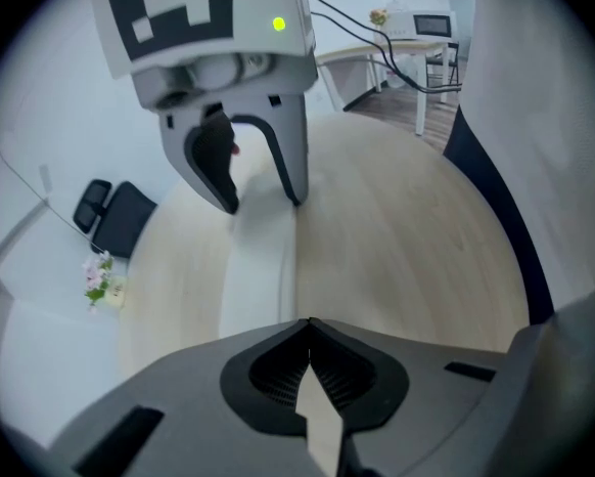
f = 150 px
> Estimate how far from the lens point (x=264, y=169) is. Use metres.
Maybe 0.217 metres.
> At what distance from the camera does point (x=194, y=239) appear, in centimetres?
22.7 centimetres or so.
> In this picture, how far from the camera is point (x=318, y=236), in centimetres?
12.5 centimetres, roughly.
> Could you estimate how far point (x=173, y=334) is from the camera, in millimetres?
Close to 160 millimetres.
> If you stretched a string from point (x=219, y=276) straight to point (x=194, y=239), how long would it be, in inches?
About 4.3 inches, straight-line.
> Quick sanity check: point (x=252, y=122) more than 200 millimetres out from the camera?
no
